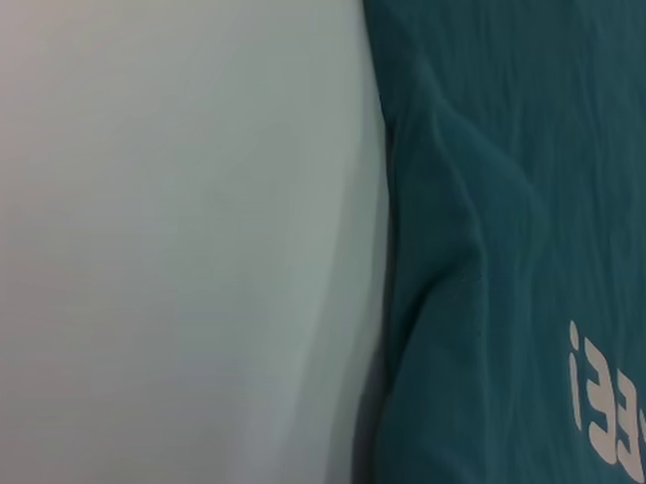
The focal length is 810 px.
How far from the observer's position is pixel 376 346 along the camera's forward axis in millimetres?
226

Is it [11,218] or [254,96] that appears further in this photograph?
[254,96]

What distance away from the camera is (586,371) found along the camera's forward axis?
363mm

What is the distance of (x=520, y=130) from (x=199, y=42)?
21.4 centimetres

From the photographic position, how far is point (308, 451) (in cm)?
18.9

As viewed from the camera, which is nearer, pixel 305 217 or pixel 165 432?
pixel 165 432

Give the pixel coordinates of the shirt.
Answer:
[549, 231]

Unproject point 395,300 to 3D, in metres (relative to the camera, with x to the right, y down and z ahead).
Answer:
(0.021, 0.017, 0.236)

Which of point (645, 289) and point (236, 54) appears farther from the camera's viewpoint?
point (645, 289)

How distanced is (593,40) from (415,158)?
0.34 meters

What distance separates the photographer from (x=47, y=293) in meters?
0.14

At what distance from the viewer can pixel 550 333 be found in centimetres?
33.4

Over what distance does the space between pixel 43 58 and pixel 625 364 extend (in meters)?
0.35

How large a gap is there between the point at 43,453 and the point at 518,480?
182 millimetres

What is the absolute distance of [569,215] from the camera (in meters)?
0.40

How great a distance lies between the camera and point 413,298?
237 millimetres

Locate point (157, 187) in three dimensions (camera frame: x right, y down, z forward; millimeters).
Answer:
(-34, -11, 169)

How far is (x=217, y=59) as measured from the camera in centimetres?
19.7
